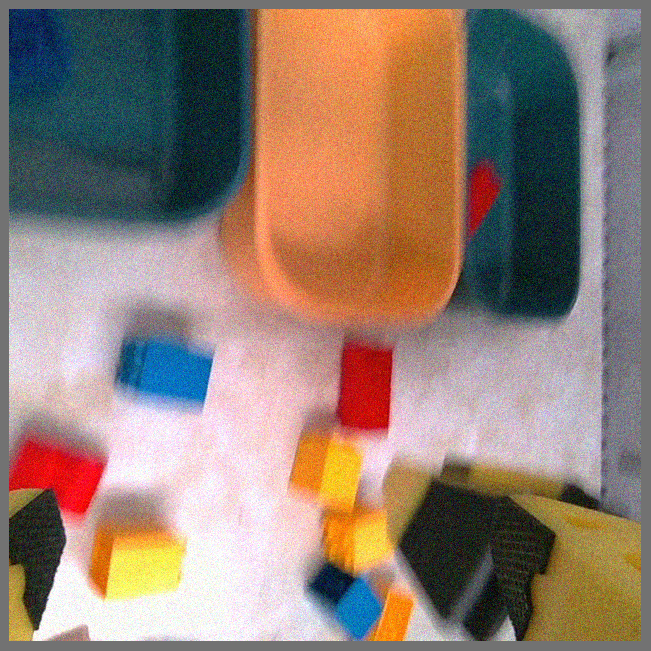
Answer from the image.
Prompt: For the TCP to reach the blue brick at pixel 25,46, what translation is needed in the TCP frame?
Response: Left 4.6 inches / up 3.4 inches / forward 8.0 inches

